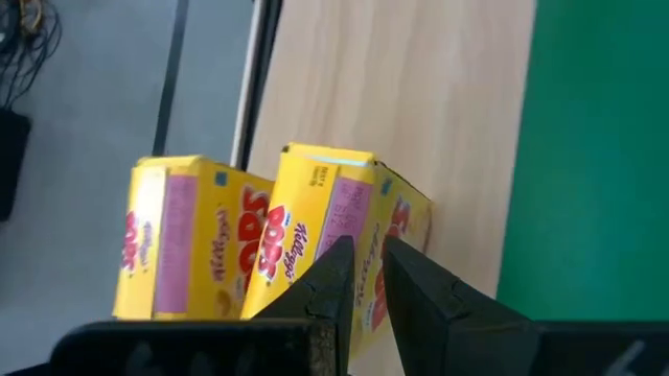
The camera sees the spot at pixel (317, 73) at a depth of twenty-seven centimetres.
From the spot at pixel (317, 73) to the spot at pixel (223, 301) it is nineteen centimetres.
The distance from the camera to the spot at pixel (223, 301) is fifteen centimetres.
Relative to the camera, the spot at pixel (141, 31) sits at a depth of one hundred sixty-six centimetres.
